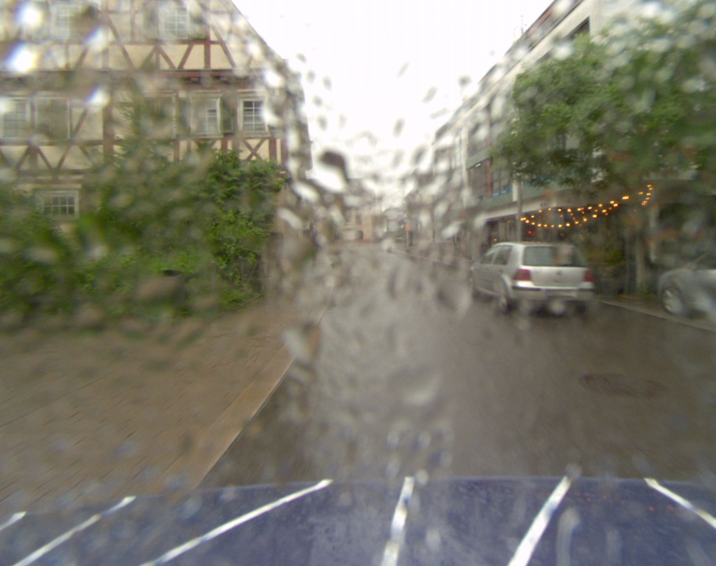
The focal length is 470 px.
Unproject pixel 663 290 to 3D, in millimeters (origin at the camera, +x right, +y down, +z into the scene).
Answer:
(6079, 164, 8689)

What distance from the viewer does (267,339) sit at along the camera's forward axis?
26.9 ft

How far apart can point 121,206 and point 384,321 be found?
689 centimetres

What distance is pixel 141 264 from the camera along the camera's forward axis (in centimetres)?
1140

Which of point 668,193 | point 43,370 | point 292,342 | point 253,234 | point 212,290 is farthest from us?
point 668,193

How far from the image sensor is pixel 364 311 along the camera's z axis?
10683mm

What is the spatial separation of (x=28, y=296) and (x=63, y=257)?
36.6 inches

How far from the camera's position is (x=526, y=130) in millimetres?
10205

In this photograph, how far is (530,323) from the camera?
8.46 m

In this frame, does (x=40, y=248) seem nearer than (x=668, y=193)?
Yes

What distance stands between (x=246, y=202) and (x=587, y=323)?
980 centimetres

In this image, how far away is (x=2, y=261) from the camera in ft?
30.9

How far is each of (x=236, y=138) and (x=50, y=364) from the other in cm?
969

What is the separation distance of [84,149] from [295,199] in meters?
7.92

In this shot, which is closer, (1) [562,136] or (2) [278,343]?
(2) [278,343]

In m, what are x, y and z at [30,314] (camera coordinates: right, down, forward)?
(-5.67, 0.50, 9.03)

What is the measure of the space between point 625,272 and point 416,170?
37600 millimetres

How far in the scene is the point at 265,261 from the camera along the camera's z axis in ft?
41.7

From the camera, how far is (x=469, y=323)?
883 centimetres

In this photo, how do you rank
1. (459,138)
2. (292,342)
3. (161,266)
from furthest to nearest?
(459,138) → (161,266) → (292,342)

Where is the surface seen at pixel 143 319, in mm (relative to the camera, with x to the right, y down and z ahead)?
(-3678, 595, 8766)

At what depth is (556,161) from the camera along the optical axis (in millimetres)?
12251

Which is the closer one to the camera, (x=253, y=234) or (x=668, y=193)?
(x=253, y=234)
